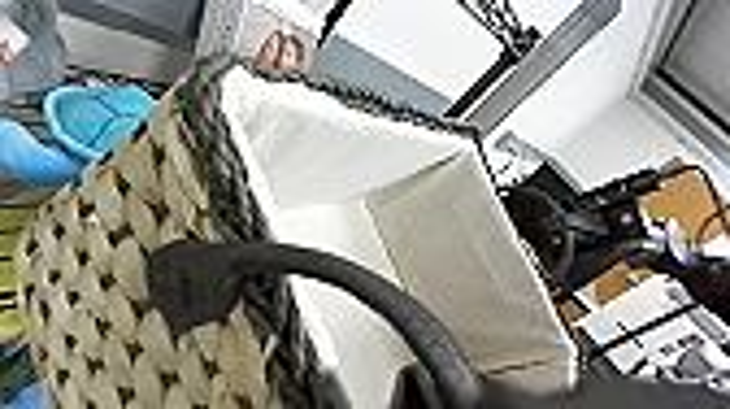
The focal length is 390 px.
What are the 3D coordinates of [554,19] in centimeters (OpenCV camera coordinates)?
(72.1, -72.8, 143.9)

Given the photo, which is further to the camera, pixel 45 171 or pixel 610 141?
pixel 610 141

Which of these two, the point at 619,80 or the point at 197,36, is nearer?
the point at 197,36

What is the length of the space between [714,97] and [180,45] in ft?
13.54

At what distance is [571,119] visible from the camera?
3198mm

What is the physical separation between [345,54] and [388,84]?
0.738ft

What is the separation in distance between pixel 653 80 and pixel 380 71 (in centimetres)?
367.0

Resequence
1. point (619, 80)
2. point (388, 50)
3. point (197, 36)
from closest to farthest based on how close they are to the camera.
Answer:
1. point (197, 36)
2. point (388, 50)
3. point (619, 80)

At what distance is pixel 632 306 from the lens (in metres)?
3.68

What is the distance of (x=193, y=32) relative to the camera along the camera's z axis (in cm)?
63.9

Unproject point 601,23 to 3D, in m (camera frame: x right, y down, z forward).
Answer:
(1.107, -0.876, 1.769)

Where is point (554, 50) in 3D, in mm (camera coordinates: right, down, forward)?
(871, -742, 1739)

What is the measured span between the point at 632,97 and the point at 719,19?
1076mm

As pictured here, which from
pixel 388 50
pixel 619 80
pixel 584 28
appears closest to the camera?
pixel 388 50

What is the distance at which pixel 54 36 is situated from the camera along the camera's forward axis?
1.495 feet

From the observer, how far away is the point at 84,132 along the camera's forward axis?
42.2cm

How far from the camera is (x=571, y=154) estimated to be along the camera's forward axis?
3.80 metres

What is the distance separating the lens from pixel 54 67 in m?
0.46

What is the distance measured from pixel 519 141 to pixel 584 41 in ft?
2.47

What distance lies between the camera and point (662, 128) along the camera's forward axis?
3.46 metres

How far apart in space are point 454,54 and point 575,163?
3161 millimetres

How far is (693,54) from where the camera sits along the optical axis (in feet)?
9.83
